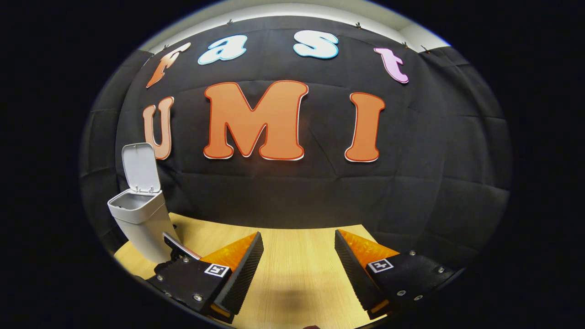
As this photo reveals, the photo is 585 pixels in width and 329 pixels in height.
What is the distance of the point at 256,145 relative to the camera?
49.7cm

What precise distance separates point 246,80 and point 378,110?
52.7 cm

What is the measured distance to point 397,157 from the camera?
21.12 inches

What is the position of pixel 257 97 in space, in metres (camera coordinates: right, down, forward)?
(-0.121, -0.284, 0.447)

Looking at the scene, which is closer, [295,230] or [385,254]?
[385,254]

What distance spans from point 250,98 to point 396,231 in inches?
42.80

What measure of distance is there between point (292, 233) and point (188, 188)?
0.538 metres

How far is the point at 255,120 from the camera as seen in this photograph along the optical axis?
471mm

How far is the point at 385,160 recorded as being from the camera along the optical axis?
53.8cm

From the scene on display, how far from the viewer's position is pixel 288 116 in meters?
0.472

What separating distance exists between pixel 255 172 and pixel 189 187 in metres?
0.339

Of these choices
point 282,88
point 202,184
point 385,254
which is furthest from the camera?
point 202,184

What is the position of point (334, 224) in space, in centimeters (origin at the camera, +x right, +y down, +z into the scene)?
(19.9, 30.3, 63.2)

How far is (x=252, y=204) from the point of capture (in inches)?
22.76

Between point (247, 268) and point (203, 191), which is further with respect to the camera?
point (203, 191)

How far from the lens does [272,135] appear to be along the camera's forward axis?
0.489 meters

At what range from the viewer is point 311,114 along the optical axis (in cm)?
47.6

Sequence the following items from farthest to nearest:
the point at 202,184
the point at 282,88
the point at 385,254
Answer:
1. the point at 202,184
2. the point at 282,88
3. the point at 385,254

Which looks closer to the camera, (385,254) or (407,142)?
(385,254)

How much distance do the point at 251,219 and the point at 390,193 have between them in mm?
680

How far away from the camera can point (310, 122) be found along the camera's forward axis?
1.591 ft

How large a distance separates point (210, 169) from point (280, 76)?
48.4cm

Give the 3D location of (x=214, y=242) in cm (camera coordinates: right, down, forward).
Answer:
(-33.9, 36.4, 49.3)
